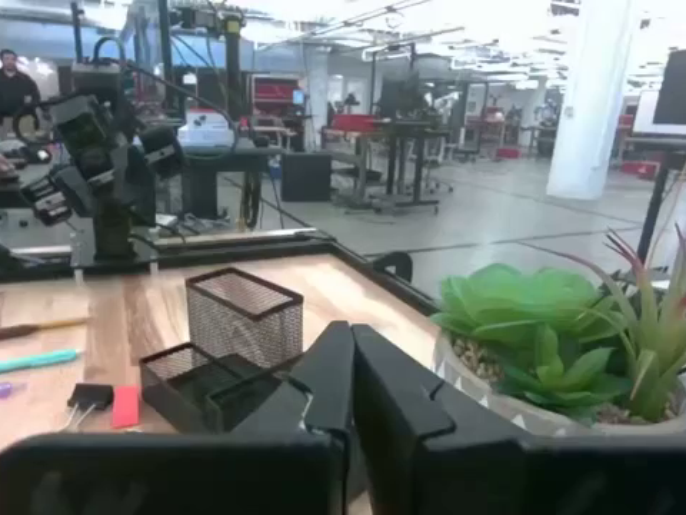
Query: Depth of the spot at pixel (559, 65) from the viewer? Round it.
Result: 5.19 m.
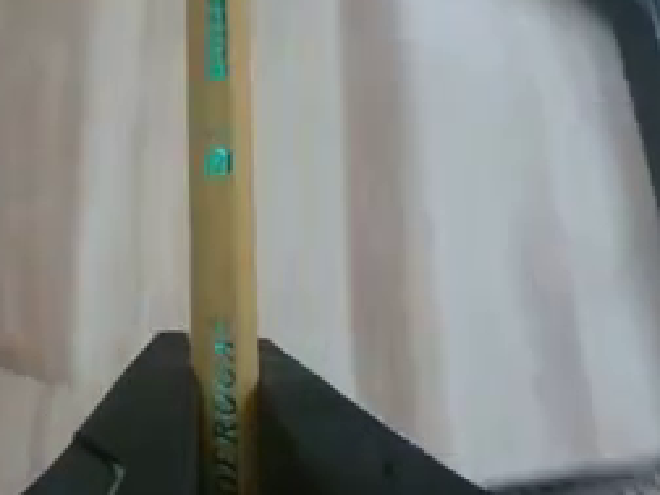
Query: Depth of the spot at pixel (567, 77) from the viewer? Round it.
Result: 0.45 m.
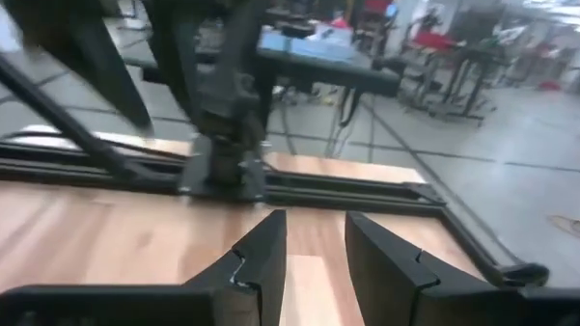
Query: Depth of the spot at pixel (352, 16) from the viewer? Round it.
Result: 1.12 m.
